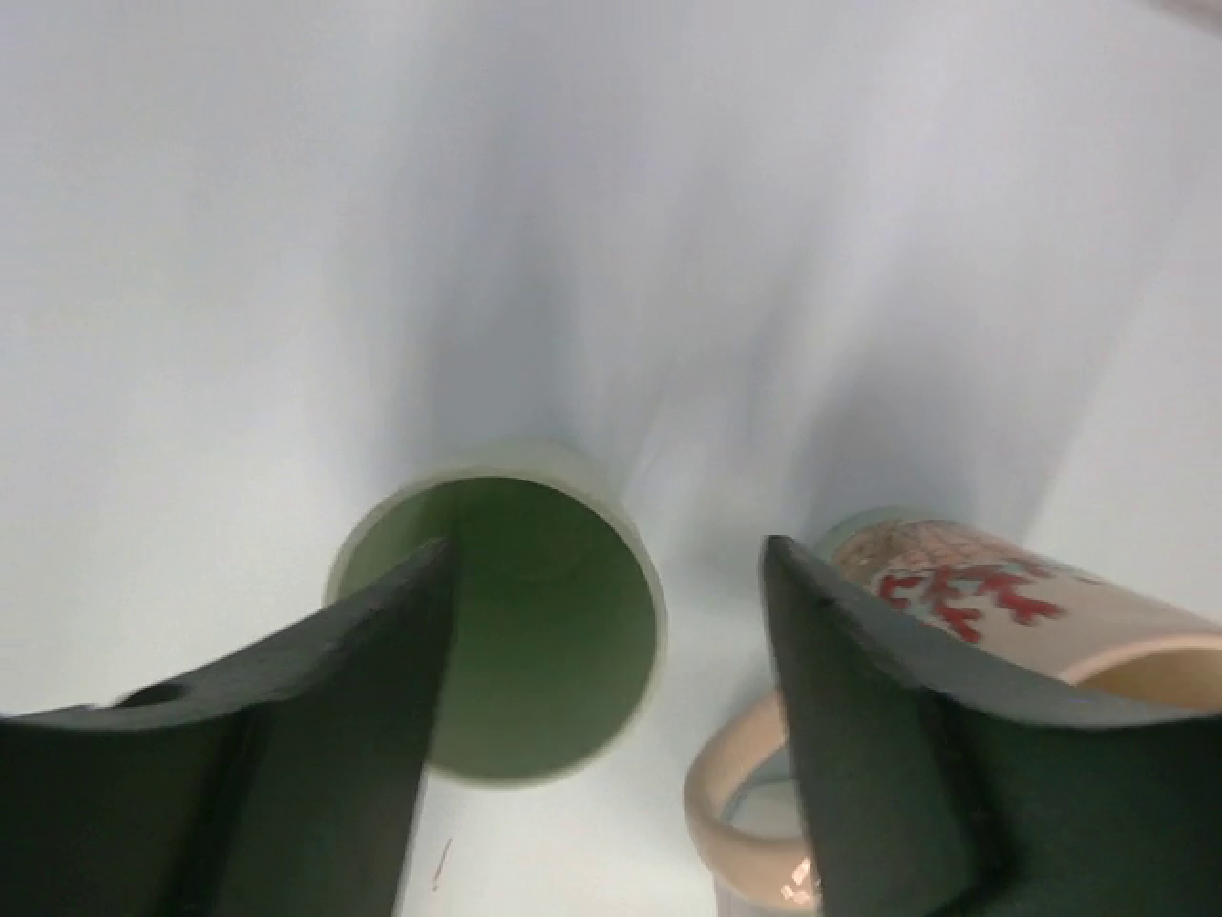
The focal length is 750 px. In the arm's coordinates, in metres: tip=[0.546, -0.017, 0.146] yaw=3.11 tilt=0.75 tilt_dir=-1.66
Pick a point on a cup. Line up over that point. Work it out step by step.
Cup: at (554, 667)
Where the gripper would land: (594, 470)
Offset right in the image: about -0.012 m
Offset up in the image: about -0.049 m
Image right, in the arm's axes = (cos(yaw), sin(yaw)) = (cos(3.11), sin(3.11)) = (-1.000, 0.032)
Image up, in the arm's axes = (-sin(yaw), cos(yaw)) = (-0.032, -1.000)
Move = offset right * image right + offset up * image up = -0.012 * (-1.000, 0.032) + (-0.049) * (-0.032, -1.000) = (0.014, 0.049) m
Target = tip + move = (0.546, -0.017) + (0.014, 0.049) = (0.560, 0.032) m
Distance to move = sqrt(0.014^2 + 0.049^2) = 0.051 m
Lined up before moving (within 0.02 m)? 0.051 >= 0.02, so no
